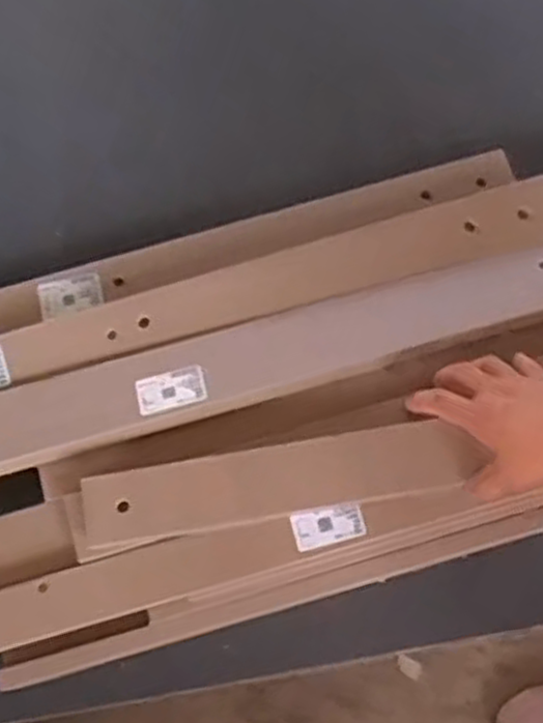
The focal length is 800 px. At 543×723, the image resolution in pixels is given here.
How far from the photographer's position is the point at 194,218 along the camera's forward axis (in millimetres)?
945

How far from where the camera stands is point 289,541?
0.68 metres

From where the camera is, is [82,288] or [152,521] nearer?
[152,521]

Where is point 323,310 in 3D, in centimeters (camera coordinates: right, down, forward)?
(5.0, -4.6, 76.8)

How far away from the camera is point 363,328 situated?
30.03 inches

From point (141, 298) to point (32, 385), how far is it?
0.13 meters

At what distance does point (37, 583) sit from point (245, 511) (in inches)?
7.45

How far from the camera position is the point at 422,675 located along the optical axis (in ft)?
3.73

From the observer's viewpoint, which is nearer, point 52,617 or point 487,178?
point 52,617

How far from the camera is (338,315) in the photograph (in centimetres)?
76.4

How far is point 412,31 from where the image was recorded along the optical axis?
104.6cm

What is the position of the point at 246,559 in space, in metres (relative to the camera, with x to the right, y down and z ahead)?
(-0.022, 0.174, 0.687)

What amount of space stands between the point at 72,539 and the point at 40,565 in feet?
0.12

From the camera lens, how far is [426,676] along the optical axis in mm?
1138

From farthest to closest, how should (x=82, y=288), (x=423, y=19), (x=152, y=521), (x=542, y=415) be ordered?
(x=423, y=19) → (x=82, y=288) → (x=152, y=521) → (x=542, y=415)

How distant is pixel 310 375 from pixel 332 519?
0.463 feet

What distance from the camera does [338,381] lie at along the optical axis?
73.2cm

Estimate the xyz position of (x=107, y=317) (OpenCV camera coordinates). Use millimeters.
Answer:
(-157, -40, 787)

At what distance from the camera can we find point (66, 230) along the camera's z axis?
0.93 m

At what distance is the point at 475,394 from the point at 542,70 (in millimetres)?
547

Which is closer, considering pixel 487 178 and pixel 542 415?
pixel 542 415

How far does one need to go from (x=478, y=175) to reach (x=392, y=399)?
284 mm

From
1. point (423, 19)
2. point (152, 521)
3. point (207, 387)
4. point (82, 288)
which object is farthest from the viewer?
point (423, 19)
